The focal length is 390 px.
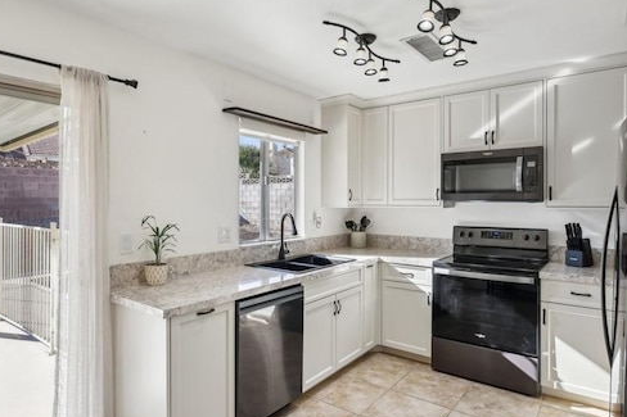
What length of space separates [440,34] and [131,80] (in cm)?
184

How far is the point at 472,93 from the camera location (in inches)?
136

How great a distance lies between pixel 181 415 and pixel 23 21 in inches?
82.5

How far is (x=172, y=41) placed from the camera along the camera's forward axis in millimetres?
2460

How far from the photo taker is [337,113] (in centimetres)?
387

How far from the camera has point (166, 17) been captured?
214 cm

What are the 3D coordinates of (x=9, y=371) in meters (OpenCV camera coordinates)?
(-1.79, 0.96, 2.21)

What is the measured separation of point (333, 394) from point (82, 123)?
2.43 metres

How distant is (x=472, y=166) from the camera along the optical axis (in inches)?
134

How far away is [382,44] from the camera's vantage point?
2.58 m

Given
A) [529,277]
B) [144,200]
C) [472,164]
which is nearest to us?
[144,200]

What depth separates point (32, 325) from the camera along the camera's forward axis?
2293mm

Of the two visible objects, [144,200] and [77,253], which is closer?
[77,253]

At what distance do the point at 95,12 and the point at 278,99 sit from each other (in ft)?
5.41

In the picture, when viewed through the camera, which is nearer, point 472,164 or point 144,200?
point 144,200

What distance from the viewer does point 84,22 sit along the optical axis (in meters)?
2.08

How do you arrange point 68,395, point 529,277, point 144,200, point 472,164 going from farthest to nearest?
point 472,164 → point 529,277 → point 144,200 → point 68,395

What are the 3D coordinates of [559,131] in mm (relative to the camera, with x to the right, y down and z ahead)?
(1901, -600, 3105)

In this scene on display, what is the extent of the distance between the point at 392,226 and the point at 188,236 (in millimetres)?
2299

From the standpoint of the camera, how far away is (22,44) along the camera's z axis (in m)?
1.84

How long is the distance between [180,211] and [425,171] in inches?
89.0

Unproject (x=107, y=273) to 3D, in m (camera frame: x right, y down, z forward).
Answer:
(-1.12, 0.35, 2.06)

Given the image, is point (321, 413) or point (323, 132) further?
point (323, 132)
